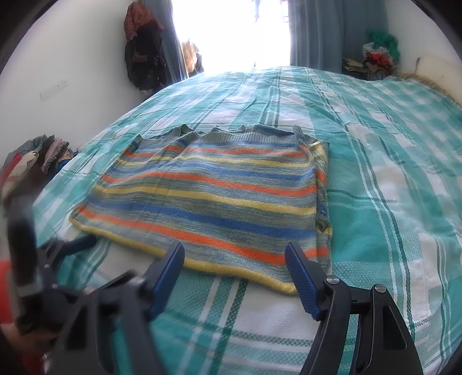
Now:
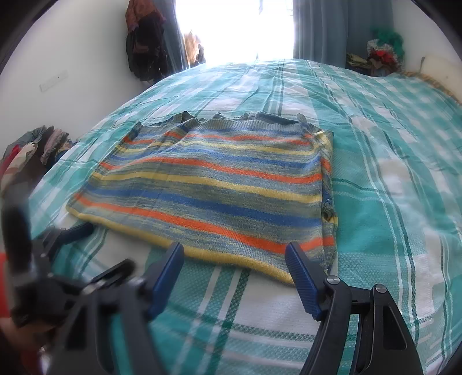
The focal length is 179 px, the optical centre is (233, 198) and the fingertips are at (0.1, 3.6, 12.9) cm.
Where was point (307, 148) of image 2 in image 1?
[303, 159]
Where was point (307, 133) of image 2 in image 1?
[303, 145]
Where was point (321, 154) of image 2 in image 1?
[316, 166]
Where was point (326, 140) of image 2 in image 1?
[321, 151]
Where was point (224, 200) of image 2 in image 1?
[222, 214]
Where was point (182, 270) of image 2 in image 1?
[183, 278]
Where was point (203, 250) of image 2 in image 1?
[203, 262]
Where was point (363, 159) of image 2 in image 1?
[359, 168]
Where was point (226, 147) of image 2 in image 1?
[224, 161]
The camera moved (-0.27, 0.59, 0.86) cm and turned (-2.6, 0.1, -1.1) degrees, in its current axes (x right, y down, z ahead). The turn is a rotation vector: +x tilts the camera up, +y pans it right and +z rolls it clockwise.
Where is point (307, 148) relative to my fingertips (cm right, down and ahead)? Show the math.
In image 1: (303, 159)
Lens distortion: small
With the camera's turn undone = (303, 159) rotated by (2.6, -0.1, 1.1) degrees = (304, 152)
Shift in y = 152 - 148 = 4 px, too small to triangulate
Depth by eye ≈ 22.2 cm
Right of the camera ≈ 10.2 cm
Down from the camera ≈ -6.9 cm
From the fingertips = (right, down, depth) - fingertips = (10.2, -6.9, 22.2) - (0.1, 3.6, 12.9) = (10.1, -10.5, 9.3) cm
Is that point where the fingertips would close? no
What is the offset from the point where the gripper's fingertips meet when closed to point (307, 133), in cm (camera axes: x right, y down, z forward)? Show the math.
In image 1: (303, 145)
Lens distortion: too large to triangulate
Depth by eye ≈ 23.2 cm
Right of the camera ≈ 10.8 cm
Down from the camera ≈ -9.5 cm
From the fingertips = (right, down, depth) - fingertips = (10.8, -9.5, 23.2) - (0.1, 3.6, 12.9) = (10.7, -13.1, 10.3) cm
Is that point where the fingertips would close? no
